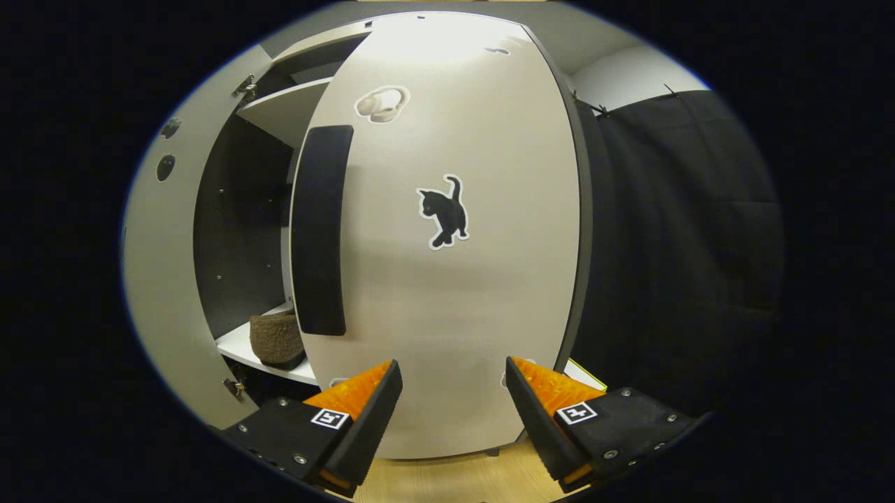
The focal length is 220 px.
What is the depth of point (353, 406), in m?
0.08
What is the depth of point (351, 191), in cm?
14.6
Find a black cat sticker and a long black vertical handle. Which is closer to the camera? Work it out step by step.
Black cat sticker: at (442, 208), depth ≈ 16.1 cm
Long black vertical handle: at (318, 186), depth ≈ 10.8 cm
Depths: 10.8 < 16.1
Answer: long black vertical handle
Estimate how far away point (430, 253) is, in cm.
16.4
